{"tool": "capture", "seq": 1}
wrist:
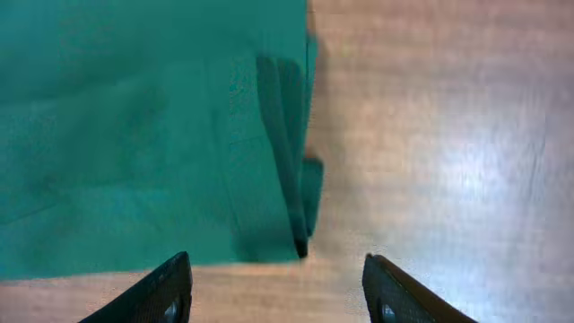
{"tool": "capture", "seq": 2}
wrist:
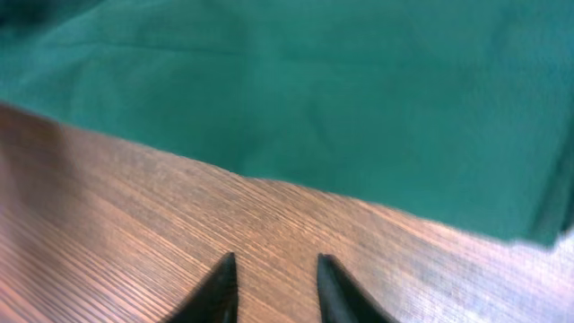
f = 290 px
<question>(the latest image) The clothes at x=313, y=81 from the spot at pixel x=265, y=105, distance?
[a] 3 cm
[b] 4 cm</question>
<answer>a</answer>
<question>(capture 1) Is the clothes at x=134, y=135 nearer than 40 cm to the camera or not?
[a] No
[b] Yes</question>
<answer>b</answer>
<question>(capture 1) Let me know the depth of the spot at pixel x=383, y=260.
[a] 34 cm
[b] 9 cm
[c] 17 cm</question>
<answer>b</answer>
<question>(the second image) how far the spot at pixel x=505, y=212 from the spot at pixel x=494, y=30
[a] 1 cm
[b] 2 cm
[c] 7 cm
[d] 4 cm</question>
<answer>c</answer>
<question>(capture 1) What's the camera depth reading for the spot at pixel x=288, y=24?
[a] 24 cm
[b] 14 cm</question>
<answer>b</answer>
